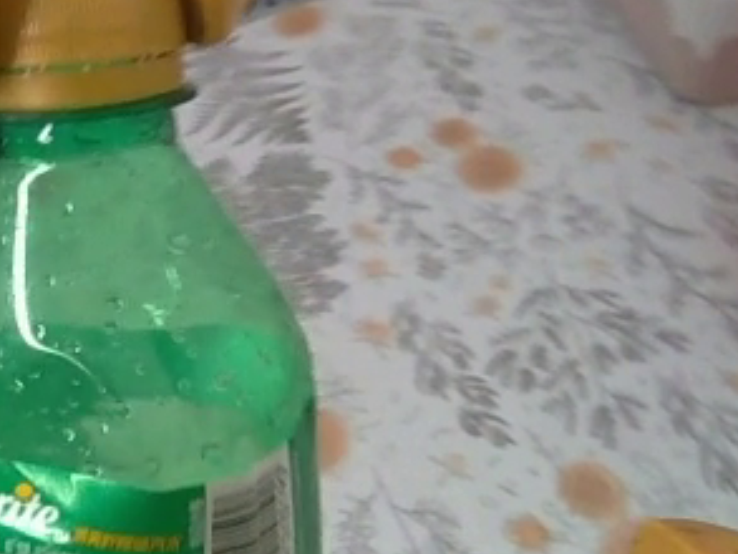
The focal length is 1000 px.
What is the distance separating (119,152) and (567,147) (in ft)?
1.824

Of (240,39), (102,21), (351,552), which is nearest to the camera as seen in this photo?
(102,21)

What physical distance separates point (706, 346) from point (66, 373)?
480 mm

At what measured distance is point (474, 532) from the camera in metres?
0.495

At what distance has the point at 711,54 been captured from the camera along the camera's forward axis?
24.66 inches

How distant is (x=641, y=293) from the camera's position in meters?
0.577

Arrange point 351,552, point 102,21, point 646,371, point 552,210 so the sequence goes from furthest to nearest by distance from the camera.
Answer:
point 552,210 > point 646,371 > point 351,552 > point 102,21

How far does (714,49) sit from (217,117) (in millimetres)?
323

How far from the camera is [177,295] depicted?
127mm

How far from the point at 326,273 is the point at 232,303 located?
1.551 feet

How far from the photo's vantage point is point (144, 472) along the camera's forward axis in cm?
12.0

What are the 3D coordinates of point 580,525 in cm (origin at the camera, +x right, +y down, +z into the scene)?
(9.7, 11.6, 49.5)

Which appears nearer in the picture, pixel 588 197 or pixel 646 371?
pixel 646 371

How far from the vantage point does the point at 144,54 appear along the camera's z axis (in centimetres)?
12.0

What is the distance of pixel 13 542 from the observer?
0.122 m

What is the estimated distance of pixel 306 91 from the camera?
2.333 feet

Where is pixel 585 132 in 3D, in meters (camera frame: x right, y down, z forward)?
(0.136, -0.094, 0.660)

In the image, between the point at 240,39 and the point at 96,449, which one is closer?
the point at 96,449

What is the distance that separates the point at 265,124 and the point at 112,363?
0.582 m

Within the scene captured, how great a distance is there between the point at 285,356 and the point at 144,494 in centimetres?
2.8

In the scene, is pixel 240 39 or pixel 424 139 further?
pixel 240 39

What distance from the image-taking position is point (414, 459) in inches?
20.51

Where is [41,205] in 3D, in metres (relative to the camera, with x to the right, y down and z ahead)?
(-0.042, -0.009, 0.122)
